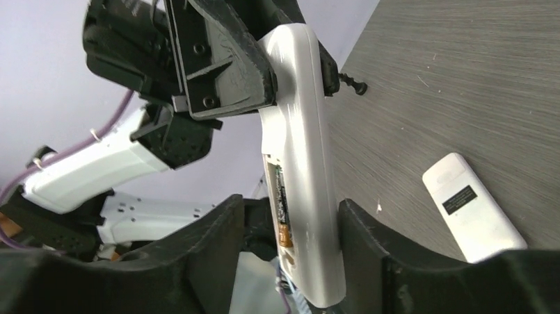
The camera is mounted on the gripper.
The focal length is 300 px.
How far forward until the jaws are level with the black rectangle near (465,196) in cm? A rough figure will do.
10 cm

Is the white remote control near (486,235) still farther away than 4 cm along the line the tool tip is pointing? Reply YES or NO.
YES

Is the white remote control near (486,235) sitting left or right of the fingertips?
Right

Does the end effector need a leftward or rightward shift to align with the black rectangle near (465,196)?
Right

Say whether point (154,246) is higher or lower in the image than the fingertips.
Lower

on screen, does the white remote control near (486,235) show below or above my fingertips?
Below

